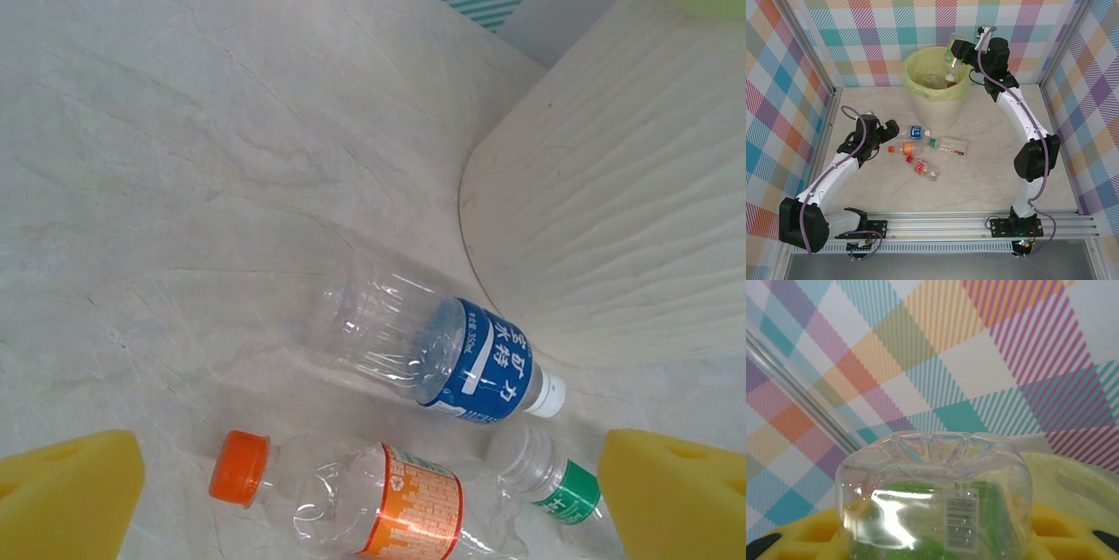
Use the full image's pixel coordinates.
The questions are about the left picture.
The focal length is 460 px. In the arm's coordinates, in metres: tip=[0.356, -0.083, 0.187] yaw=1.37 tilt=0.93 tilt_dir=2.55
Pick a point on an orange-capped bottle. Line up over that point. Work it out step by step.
Orange-capped bottle: at (362, 503)
Where the gripper would land: (237, 461)
Gap right in the picture ≈ 0.053 m
Gap up in the picture ≈ -0.018 m
Picture right, in the arm's axes = (cos(yaw), sin(yaw)) = (cos(1.37), sin(1.37)) = (0.199, 0.980)
Picture up, in the arm's axes = (-sin(yaw), cos(yaw)) = (-0.980, 0.199)
Move = gap right * picture right + gap up * picture up = 0.053 * (0.199, 0.980) + (-0.018) * (-0.980, 0.199) = (0.028, 0.048) m
New position = tip + move = (0.356, -0.083) + (0.028, 0.048) = (0.384, -0.035) m
Length of the move = sqrt(0.028^2 + 0.048^2) = 0.056 m
Lined up before moving (within 0.02 m)? 0.056 >= 0.02, so no
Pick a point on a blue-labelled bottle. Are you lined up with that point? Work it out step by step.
Blue-labelled bottle: at (449, 355)
Where the gripper would land: (237, 461)
Gap right in the picture ≈ 0.102 m
Gap up in the picture ≈ 0.050 m
Picture right, in the arm's axes = (cos(yaw), sin(yaw)) = (cos(1.37), sin(1.37)) = (0.199, 0.980)
Picture up, in the arm's axes = (-sin(yaw), cos(yaw)) = (-0.980, 0.199)
Move = gap right * picture right + gap up * picture up = 0.102 * (0.199, 0.980) + 0.050 * (-0.980, 0.199) = (-0.029, 0.110) m
New position = tip + move = (0.356, -0.083) + (-0.029, 0.110) = (0.327, 0.027) m
Length of the move = sqrt((-0.029)^2 + 0.110^2) = 0.114 m
Lined up (within 0.02 m)? 0.114 >= 0.02, so no
